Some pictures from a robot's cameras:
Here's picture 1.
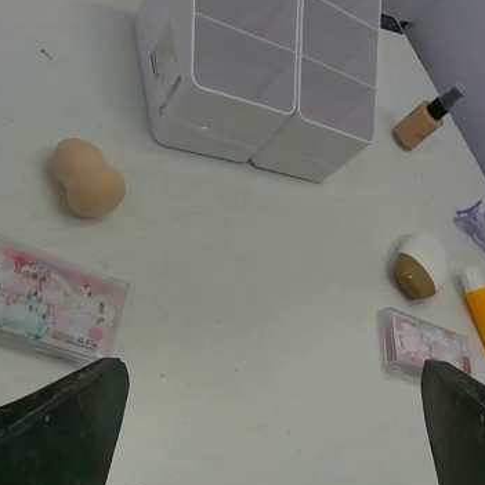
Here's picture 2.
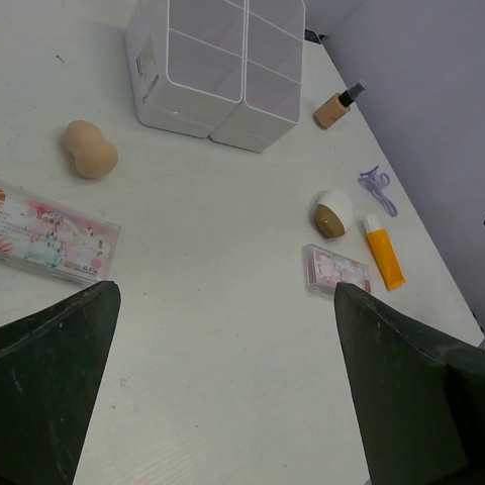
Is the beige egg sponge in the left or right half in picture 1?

Left

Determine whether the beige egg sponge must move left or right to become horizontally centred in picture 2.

Right

